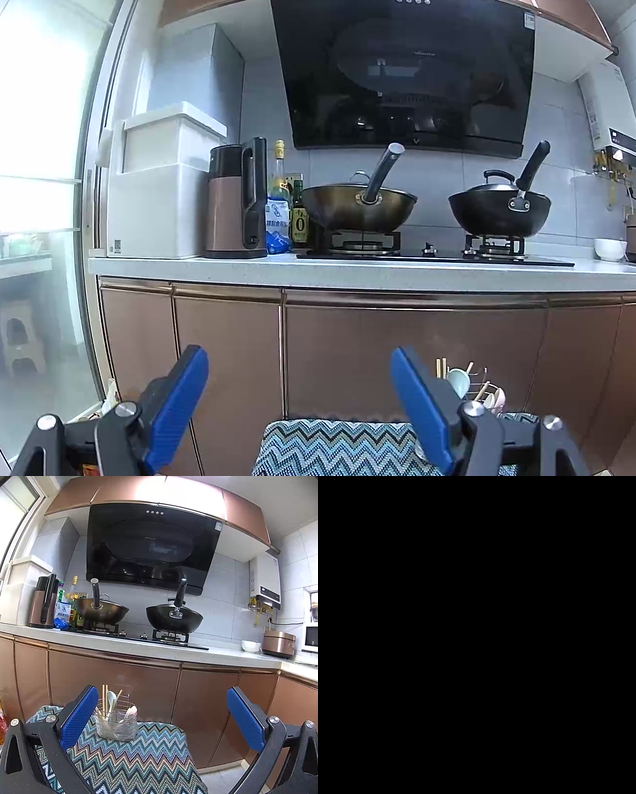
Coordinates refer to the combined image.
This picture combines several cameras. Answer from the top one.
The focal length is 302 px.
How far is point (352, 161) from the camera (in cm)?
105.1
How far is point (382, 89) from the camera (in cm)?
70.7
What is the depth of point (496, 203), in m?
0.607
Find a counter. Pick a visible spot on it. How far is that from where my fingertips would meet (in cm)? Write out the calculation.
Where the fingertips would meet: at (300, 346), depth: about 13.1 cm
Counter: at (402, 268), depth: about 51.4 cm
Forward = object depth - fingertip depth = 51.4 - 13.1 = 38.3 cm
Right of the fingertips: about 18.1 cm
Down from the fingertips: about -3.2 cm
Distance = sqrt(forward^2 + right^2 + down^2) = sqrt(38.3^2 + 18.1^2 + (-3.2)^2) = 42.5 cm
